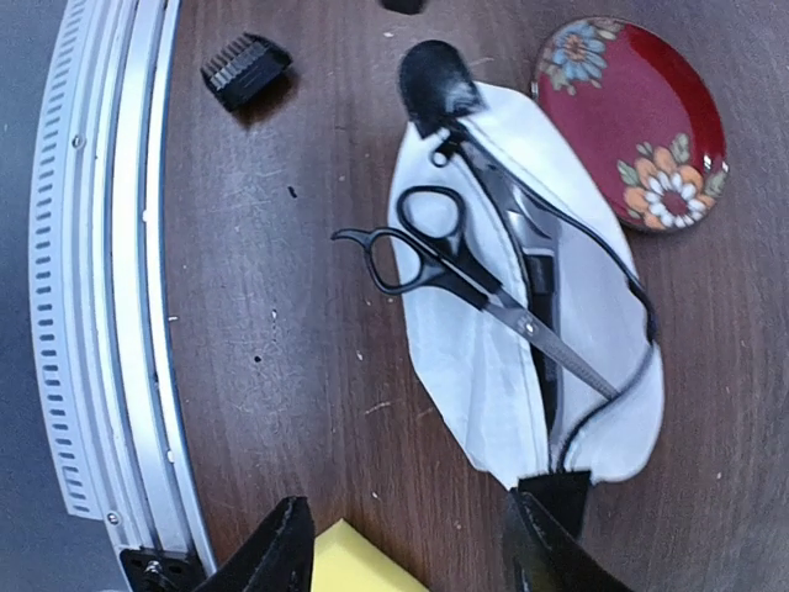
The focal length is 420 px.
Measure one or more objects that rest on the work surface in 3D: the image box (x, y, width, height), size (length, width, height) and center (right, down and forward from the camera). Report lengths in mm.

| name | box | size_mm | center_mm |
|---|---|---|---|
| white zippered pouch | [388, 84, 275, 404] | [156, 85, 110] | [47, -5, 184] |

